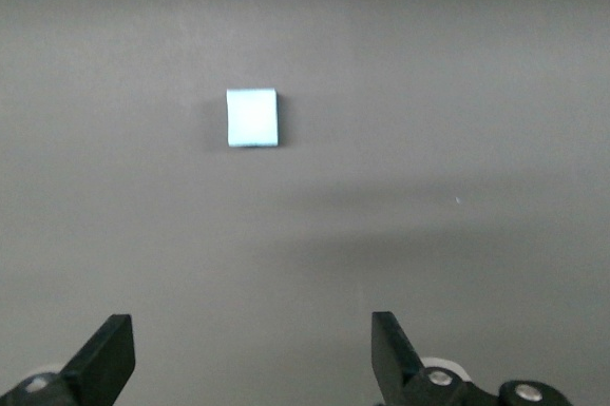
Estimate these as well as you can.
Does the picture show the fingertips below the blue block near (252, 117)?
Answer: yes
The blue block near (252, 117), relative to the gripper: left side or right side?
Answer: left
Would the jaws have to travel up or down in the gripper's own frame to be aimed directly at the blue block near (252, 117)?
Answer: up
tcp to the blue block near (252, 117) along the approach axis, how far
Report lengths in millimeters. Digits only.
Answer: 330
